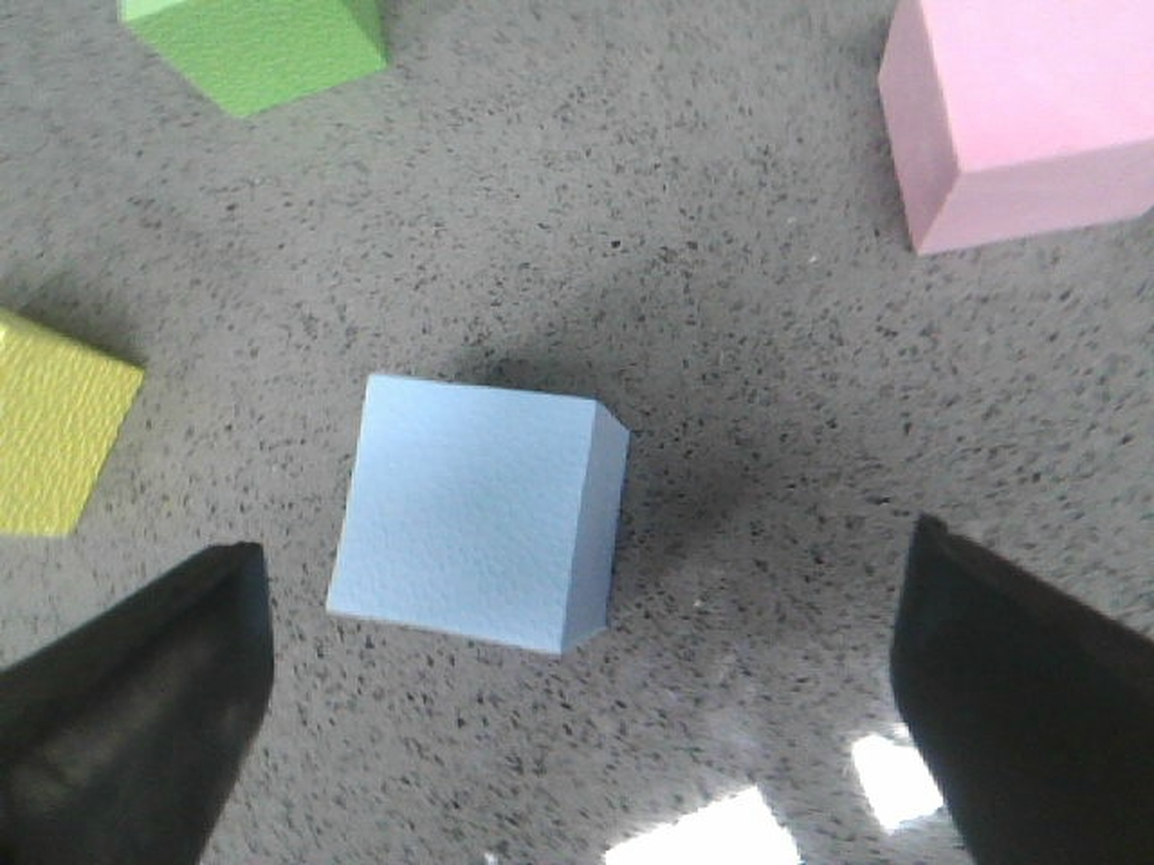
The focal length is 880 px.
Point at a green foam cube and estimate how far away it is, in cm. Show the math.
Pixel: (258, 54)
Opposite edges: (166, 58), (384, 58)
Size in the image = 384 - 166 = 218 px
True size ≈ 6.9 cm
Distance from the camera = focal length * true size / size in the image = 880 * 6.9 / 218 = 27.9 cm
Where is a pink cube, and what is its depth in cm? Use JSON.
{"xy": [1016, 100], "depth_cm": 20.7}
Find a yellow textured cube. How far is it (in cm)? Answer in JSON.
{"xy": [65, 395], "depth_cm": 27.8}
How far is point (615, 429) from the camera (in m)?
0.245
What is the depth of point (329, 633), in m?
0.278
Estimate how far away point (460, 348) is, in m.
0.287
